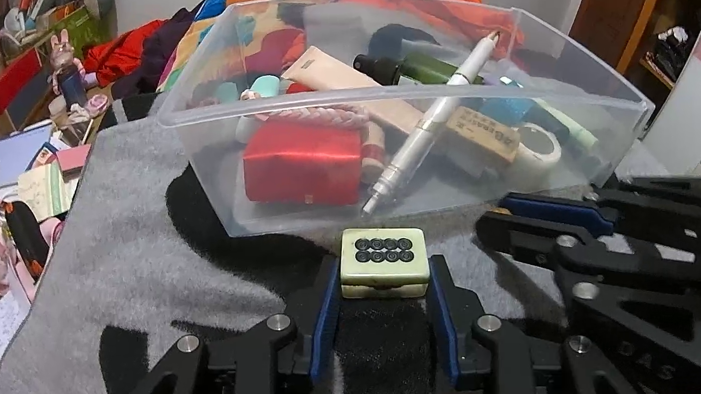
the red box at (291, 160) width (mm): 45
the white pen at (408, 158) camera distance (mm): 123
